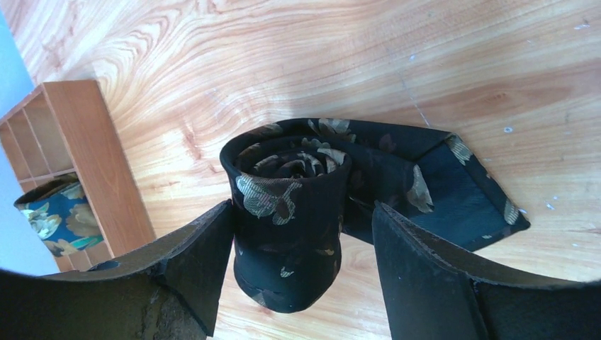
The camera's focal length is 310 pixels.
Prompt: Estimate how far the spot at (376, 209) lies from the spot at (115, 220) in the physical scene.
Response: Between the spot at (115, 220) and the spot at (376, 209), the distance is 31.8 cm.

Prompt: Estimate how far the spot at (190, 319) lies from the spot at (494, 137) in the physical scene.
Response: Between the spot at (494, 137) and the spot at (190, 319), the distance is 14.7 cm.

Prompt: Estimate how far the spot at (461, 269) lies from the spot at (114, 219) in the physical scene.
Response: Between the spot at (114, 219) and the spot at (461, 269), the distance is 36.6 cm.

